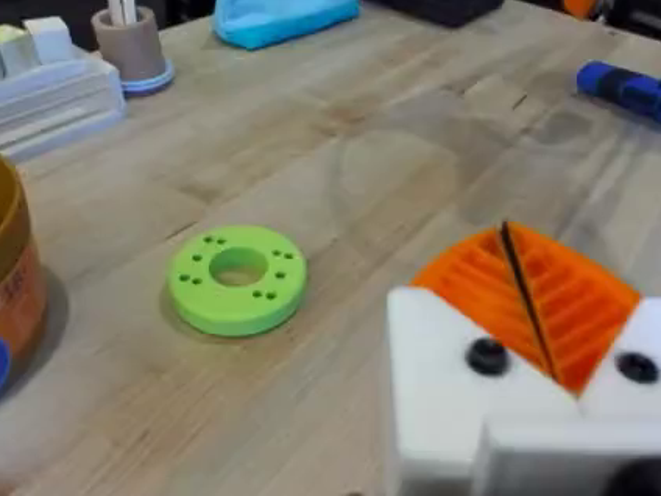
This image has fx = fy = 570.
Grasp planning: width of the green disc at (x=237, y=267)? 86mm
